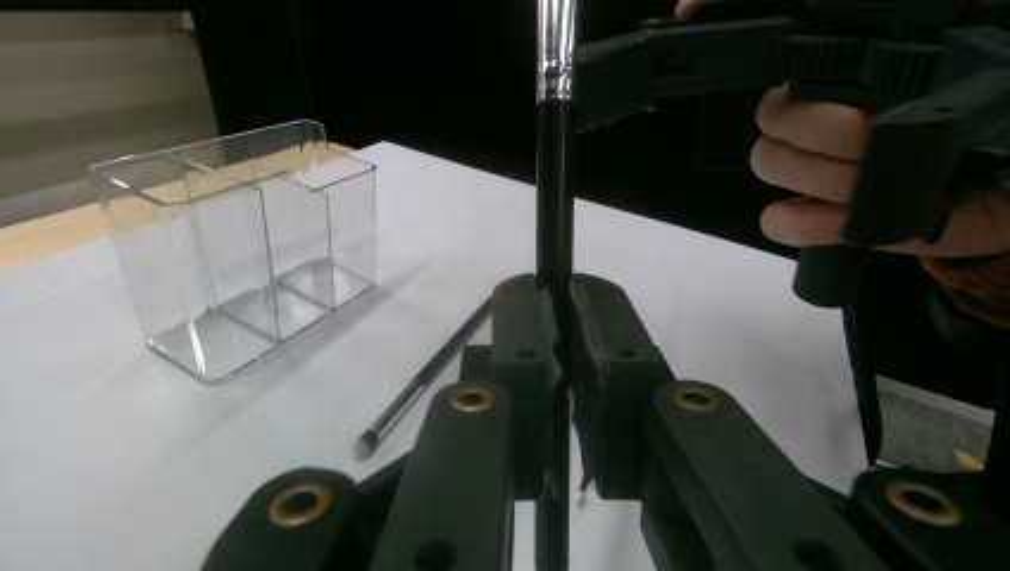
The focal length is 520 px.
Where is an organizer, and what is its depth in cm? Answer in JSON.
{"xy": [239, 210], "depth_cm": 23.4}
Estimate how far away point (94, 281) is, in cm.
31.8
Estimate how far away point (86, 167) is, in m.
1.298
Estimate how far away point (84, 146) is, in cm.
128.1
